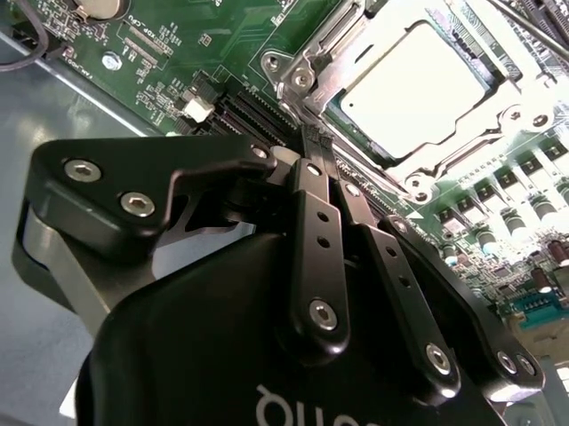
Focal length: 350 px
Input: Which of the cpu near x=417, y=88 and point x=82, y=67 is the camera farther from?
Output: point x=82, y=67
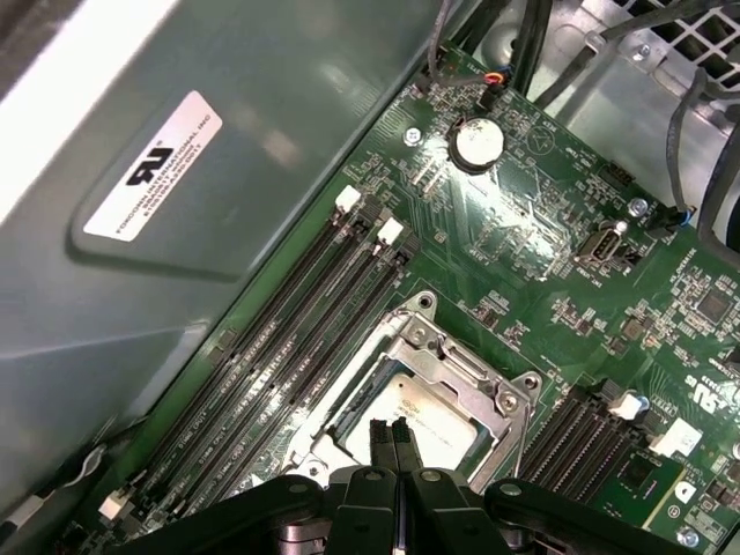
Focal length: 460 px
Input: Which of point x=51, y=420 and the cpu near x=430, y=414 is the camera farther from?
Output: the cpu near x=430, y=414
